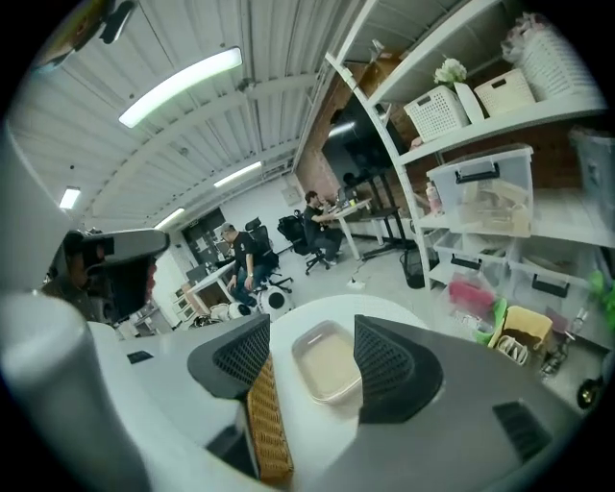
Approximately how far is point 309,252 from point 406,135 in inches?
77.81

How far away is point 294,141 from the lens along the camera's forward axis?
131.50 inches

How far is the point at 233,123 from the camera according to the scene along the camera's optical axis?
184.9cm

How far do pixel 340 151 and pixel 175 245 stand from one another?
536.9 centimetres

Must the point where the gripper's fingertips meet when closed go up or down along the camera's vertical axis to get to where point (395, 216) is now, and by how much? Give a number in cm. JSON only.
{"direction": "up", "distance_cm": 36.7}

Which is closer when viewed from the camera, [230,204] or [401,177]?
[401,177]

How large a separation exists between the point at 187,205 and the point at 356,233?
4.68 meters

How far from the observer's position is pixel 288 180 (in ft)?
15.68

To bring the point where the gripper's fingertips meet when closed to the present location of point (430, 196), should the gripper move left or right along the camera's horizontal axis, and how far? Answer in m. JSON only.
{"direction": "right", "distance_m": 0.726}

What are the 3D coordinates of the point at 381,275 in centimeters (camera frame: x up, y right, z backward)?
(-31.7, 78.2, -146.7)

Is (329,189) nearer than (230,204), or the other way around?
(329,189)

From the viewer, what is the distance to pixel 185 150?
1.76 metres

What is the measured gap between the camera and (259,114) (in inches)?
77.24

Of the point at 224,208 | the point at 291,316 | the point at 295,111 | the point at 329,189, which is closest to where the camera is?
the point at 291,316

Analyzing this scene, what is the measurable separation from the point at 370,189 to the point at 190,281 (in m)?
3.03

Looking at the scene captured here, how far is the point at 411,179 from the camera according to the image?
1.29 meters

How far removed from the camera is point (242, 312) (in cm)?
152.5

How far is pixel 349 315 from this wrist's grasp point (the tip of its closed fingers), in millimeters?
317

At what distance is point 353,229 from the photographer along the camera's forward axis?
9.996 ft

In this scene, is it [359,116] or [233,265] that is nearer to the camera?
[359,116]

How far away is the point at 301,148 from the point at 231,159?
5.615 ft

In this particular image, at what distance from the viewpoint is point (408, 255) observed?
1.47m

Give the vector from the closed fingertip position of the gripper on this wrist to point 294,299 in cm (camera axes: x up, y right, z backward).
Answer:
(-64.5, -17.6, -173.4)

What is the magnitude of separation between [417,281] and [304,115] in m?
3.52

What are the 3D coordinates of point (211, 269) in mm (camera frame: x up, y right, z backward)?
(-450, -1845, -2480)

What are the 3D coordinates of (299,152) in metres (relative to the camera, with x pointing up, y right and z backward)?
(2.465, -0.241, -3.454)

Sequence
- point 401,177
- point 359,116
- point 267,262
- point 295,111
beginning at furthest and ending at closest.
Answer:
point 295,111
point 267,262
point 359,116
point 401,177
